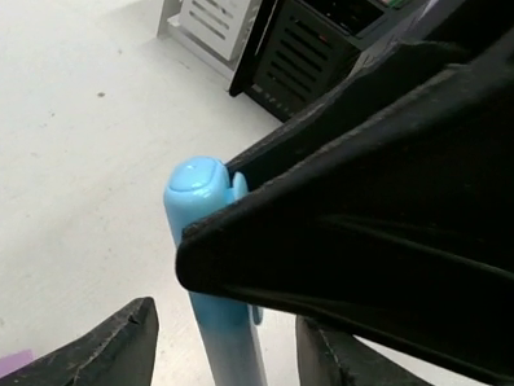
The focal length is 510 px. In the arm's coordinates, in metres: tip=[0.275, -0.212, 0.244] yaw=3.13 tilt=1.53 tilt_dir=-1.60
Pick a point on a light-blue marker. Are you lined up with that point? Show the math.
Light-blue marker: pixel (198, 189)
Spot straight below the gripper: (224, 310)
Gap right in the picture ≈ -0.018 m
Gap up in the picture ≈ 0.003 m
Picture right, in the arm's axes = (cos(yaw), sin(yaw)) = (cos(3.13), sin(3.13)) = (-1.000, 0.012)
Picture up, in the arm's axes = (-sin(yaw), cos(yaw)) = (-0.012, -1.000)
Move = gap right × picture right + gap up × picture up = -0.018 × (-1.000, 0.012) + 0.003 × (-0.012, -1.000) = (0.018, -0.003) m
New position = tip + move = (0.275, -0.212) + (0.018, -0.003) = (0.293, -0.215) m
Length of the move = √(0.018² + (-0.003)²) = 0.018 m
Lined up (within 0.02 m)? 0.018 < 0.02, so yes
